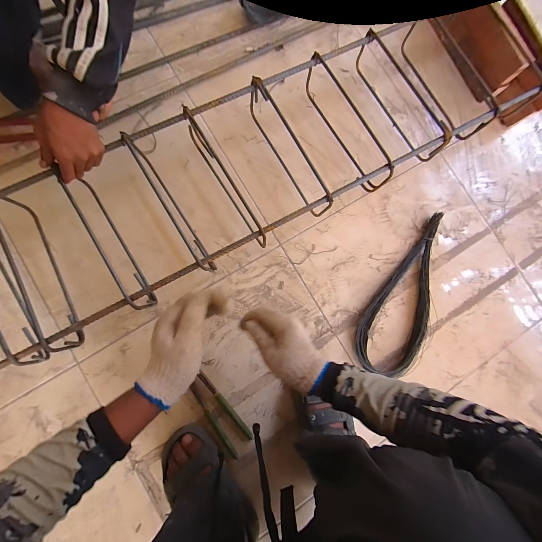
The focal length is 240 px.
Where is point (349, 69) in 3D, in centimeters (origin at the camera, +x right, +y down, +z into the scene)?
(21.3, -54.7, 65.0)

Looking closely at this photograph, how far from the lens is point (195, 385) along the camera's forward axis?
50.0 cm

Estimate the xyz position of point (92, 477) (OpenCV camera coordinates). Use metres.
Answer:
(-0.191, 0.220, 0.255)

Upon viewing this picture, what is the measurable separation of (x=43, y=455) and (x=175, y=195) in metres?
0.484

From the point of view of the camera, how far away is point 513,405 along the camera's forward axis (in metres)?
0.574

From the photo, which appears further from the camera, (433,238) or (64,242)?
(433,238)

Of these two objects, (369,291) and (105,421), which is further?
(369,291)

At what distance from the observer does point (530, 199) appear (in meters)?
0.649

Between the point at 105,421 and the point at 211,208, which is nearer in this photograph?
the point at 105,421

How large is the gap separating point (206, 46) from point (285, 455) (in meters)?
1.007

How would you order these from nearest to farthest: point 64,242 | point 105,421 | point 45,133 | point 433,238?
1. point 105,421
2. point 45,133
3. point 64,242
4. point 433,238

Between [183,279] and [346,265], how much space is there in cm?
38.7

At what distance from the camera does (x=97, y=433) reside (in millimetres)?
252

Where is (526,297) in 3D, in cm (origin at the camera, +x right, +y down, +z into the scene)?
(66.3, 6.8, 62.0)

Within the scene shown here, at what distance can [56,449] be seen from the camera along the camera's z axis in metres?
0.241

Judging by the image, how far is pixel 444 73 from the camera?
0.681m

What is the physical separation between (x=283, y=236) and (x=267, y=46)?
1.704 feet

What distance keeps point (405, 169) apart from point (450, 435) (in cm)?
59.1

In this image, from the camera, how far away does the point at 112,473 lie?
0.480 metres

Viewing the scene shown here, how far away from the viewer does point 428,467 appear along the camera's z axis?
188mm

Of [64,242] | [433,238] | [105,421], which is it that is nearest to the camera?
[105,421]

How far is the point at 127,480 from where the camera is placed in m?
0.482

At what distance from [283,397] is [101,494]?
40.1 cm
